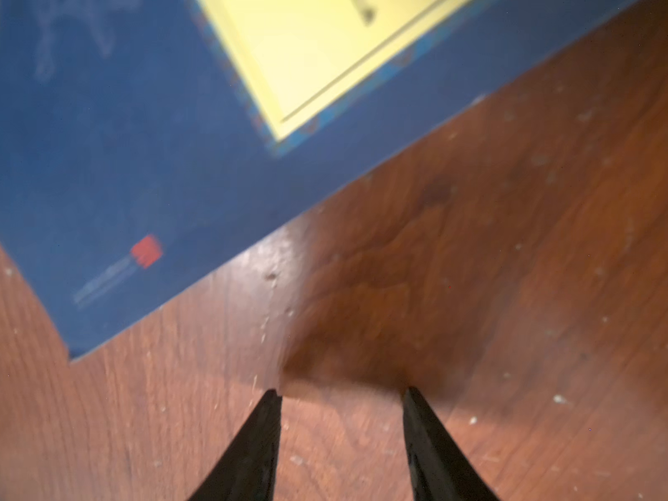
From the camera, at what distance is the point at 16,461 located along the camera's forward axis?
0.444 ft

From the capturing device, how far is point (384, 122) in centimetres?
6.3

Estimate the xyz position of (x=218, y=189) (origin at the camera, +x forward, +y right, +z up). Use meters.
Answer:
(0.073, -0.029, 0.015)

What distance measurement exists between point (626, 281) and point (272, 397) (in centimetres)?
10.6

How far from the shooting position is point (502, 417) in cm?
9.3

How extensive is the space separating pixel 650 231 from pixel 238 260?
10.8 centimetres

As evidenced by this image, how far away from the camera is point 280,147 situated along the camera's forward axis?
0.067 m

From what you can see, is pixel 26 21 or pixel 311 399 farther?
pixel 311 399

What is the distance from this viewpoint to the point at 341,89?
0.061m

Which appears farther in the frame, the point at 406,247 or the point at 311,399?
the point at 311,399

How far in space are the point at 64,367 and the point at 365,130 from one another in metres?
0.132

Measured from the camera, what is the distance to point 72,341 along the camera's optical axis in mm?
101

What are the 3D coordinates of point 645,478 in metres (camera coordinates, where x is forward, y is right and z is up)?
(0.094, 0.110, -0.075)

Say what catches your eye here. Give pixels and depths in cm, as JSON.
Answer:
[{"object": "navy book", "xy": [86, 152], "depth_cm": 7.3}, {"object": "worktop", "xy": [520, 260], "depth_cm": 7.3}]

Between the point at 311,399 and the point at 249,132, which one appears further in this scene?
the point at 311,399

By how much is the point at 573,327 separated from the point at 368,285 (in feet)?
0.199

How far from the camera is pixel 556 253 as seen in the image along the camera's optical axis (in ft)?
0.234

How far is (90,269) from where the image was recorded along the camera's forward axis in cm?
8.7
